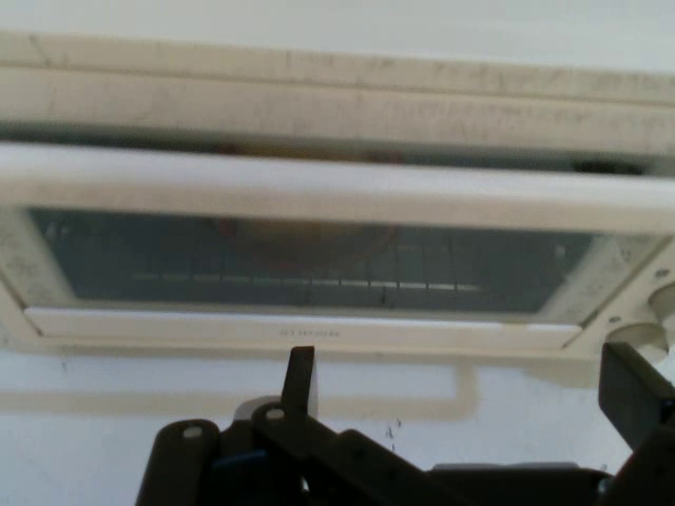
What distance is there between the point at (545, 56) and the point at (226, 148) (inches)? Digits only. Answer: 5.7
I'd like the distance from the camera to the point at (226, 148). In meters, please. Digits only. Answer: 0.296
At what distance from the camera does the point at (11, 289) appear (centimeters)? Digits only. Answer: 41.6
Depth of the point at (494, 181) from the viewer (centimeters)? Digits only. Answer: 25.6
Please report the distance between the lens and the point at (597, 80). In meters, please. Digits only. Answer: 0.267
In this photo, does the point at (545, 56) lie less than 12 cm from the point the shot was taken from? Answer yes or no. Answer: No
